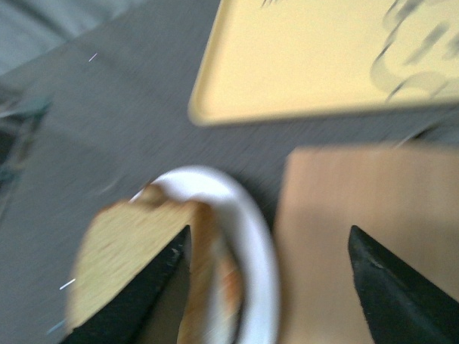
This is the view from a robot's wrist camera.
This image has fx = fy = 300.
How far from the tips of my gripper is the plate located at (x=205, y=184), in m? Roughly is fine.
The plate located at (x=205, y=184) is 0.16 metres away.
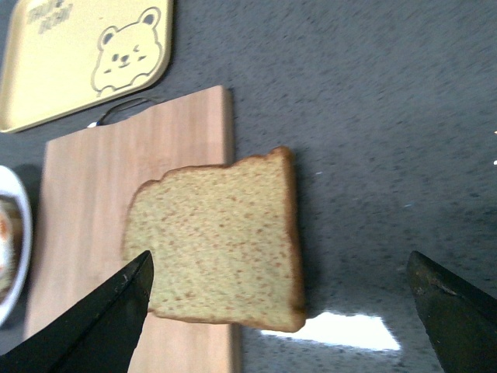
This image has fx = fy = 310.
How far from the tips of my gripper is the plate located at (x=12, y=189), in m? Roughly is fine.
The plate located at (x=12, y=189) is 0.37 metres away.
